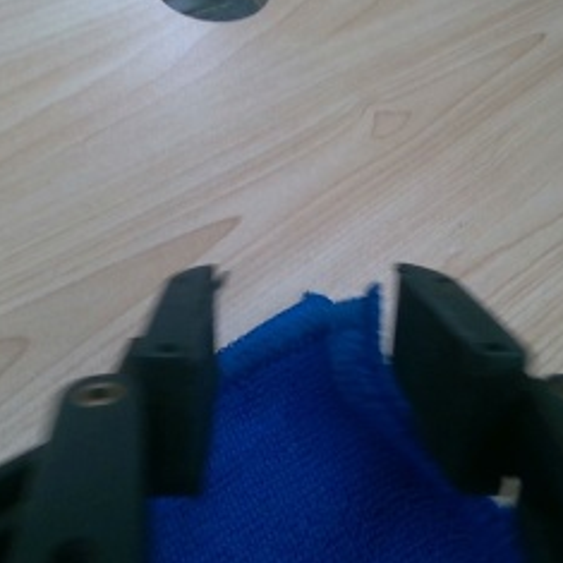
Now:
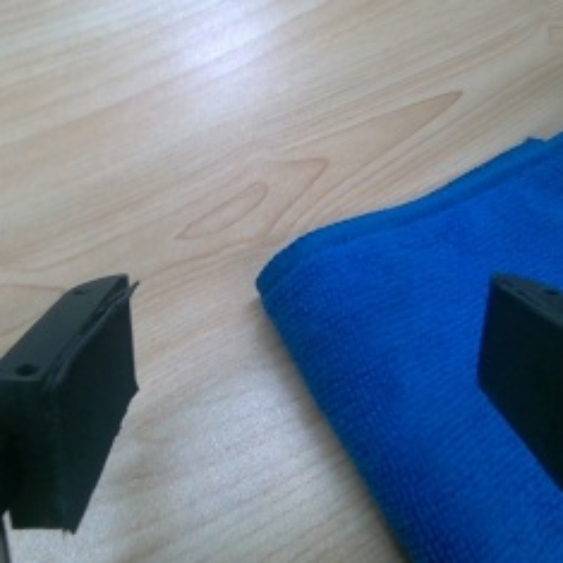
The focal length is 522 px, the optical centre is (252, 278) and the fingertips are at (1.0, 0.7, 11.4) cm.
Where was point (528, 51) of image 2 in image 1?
[342, 150]
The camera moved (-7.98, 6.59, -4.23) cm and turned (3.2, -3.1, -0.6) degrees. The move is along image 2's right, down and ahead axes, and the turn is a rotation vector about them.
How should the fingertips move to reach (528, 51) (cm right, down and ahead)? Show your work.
In image 1: (342, 150)
Lens distortion: small
With the camera's turn undone = (342, 150) rotated by (-3.2, 3.1, 0.6) degrees = (371, 180)
Disparity in x = 371 - 528 = -157 px
Pixels from centre = 371 - 252 = 119 px
Depth = (focal length * move right - pixels from centre * move ahead) / disparity = (522 * (-7.98) - 119 * (-4.23)) / (-157) = (-4165.56 - (-503.37)) / (-157) = -3662.19 / (-157) = 23.3 cm
Right of the camera: about 12.4 cm
Down from the camera: about -10.3 cm
Offset = (right, down, depth) - fingertips = (12.4, -10.3, 23.3) - (1.0, 0.7, 11.4) = (11.4, -11.0, 11.9) cm
Would closing now pinch that exact spot? no
